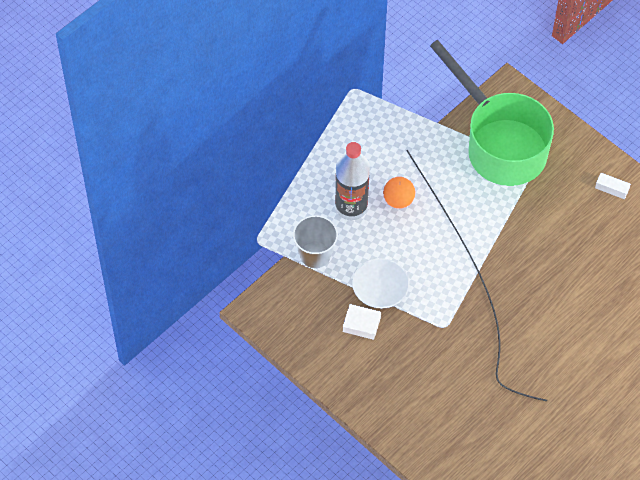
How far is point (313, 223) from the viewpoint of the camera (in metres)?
3.702

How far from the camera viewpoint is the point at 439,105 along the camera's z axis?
480.3 cm

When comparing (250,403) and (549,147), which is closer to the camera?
(549,147)

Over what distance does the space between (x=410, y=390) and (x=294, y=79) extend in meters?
0.870

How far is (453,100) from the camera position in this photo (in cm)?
481.1

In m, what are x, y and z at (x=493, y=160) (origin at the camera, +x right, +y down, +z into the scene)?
(0.352, -0.161, 3.754)

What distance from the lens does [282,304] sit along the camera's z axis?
367.8 cm

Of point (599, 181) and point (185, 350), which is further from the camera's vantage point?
point (185, 350)

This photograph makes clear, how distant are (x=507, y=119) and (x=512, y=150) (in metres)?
0.077

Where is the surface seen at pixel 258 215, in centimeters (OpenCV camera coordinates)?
(-14.7, -5.9, 444.1)

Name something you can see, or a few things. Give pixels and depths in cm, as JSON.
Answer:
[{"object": "block", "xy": [612, 186], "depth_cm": 379.8}]

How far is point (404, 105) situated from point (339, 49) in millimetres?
640

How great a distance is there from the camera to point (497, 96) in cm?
382.3

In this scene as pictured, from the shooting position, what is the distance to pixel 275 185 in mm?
4404

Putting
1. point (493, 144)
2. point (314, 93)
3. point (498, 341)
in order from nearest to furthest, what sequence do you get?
point (498, 341)
point (493, 144)
point (314, 93)

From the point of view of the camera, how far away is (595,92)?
4.826 meters

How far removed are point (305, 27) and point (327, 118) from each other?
0.429m

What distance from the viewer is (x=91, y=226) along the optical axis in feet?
15.126
